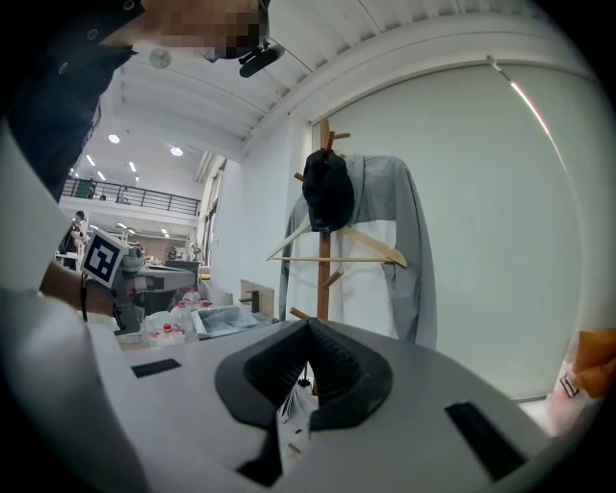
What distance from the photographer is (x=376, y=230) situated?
1.010 ft

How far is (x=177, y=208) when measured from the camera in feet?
16.395

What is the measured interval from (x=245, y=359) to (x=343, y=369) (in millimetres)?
53

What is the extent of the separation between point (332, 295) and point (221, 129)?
2514 millimetres

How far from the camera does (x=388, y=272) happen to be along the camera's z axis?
259 mm

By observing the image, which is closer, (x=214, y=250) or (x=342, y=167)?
(x=342, y=167)

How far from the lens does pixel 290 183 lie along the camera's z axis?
1.053 m

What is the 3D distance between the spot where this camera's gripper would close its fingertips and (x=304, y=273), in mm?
415

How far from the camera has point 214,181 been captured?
18.473ft

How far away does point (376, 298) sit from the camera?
28.8cm

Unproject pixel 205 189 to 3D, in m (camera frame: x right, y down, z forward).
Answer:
(-4.636, -2.545, 5.422)

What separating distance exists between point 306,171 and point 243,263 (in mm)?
1306

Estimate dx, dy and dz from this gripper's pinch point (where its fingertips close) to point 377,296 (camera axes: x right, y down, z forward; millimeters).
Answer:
(153, 54, 179)

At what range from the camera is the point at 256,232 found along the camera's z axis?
1.283 m

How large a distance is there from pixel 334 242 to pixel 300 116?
152.8cm

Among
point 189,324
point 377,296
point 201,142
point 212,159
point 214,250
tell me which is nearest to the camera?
point 377,296

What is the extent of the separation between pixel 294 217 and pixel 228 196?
2.146 metres

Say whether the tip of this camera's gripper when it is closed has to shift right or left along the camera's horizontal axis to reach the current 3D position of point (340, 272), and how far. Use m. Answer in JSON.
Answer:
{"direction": "right", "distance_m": 0.073}

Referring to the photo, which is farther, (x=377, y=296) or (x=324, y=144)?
(x=324, y=144)

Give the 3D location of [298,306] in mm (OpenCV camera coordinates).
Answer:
(-38, 218, 499)

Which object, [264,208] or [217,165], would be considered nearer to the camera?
[264,208]

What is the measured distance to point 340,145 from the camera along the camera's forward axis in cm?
100.1

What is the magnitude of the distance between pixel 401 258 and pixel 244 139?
254.0 cm

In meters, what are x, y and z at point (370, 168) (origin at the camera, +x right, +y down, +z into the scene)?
(0.151, -0.195, 0.322)

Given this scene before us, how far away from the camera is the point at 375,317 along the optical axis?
0.927 ft

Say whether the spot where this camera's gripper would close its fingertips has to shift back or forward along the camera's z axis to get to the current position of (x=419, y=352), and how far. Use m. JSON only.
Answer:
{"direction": "back", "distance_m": 0.053}

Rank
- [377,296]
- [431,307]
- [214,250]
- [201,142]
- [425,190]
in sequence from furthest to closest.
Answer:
[214,250] > [201,142] > [425,190] > [377,296] > [431,307]
